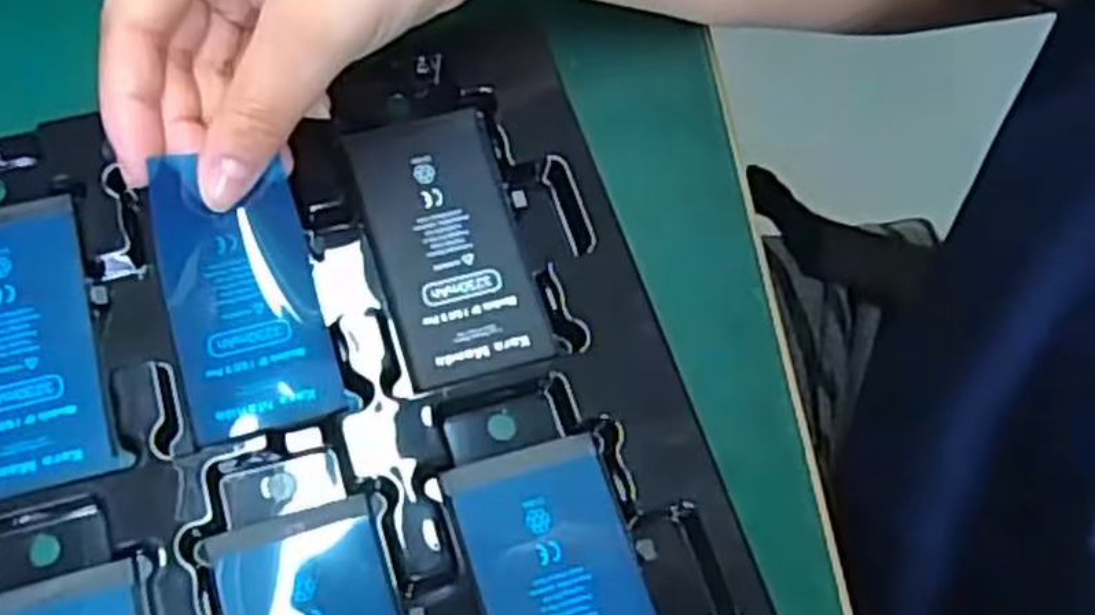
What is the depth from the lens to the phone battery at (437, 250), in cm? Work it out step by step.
Opposite edges: (407, 121), (487, 377)
Actual size across the line of sight: about 8.0 cm
Apparent size = sqrt((487 - 407)^2 + (377 - 121)^2) = 268 px
Focal length: about 990 px
Depth = focal length * actual size / apparent size = 990 * 8.0 / 268 = 29.6 cm
